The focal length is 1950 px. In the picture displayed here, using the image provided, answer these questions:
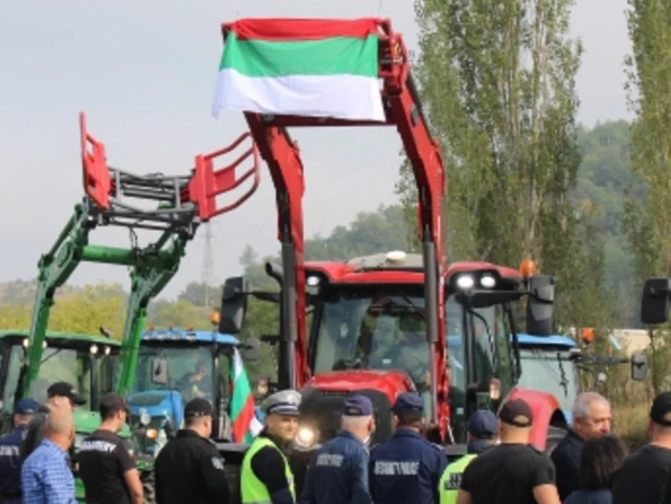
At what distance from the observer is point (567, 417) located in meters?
22.2

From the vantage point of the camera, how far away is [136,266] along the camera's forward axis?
2293 centimetres

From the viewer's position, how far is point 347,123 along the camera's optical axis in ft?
54.3

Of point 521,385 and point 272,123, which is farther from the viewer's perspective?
point 521,385

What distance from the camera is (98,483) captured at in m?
13.2

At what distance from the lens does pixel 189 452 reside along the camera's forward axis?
1271 centimetres

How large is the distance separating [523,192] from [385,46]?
2577 cm

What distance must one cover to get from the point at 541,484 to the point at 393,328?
22.7 feet

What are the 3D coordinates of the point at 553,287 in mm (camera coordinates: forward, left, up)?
(16474, -1833, -301)

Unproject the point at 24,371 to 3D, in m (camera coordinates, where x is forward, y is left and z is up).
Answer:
(21.69, 3.46, -1.33)

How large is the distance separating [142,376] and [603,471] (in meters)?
15.3

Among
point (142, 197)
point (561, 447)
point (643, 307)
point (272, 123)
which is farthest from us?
point (142, 197)

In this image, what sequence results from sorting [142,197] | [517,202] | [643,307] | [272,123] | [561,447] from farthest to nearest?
[517,202], [142,197], [272,123], [643,307], [561,447]

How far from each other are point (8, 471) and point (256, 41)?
13.9 feet

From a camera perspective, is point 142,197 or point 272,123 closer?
point 272,123

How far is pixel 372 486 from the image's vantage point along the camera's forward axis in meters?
12.2

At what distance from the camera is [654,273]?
1715 inches

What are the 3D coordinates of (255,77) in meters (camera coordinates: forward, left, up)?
(16.05, 0.66, 1.43)

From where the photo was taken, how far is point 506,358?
18132 mm

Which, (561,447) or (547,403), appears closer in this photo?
(561,447)

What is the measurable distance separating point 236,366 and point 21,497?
11.0 m

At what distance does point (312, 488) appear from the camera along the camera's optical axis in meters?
12.4

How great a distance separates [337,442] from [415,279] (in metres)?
5.08
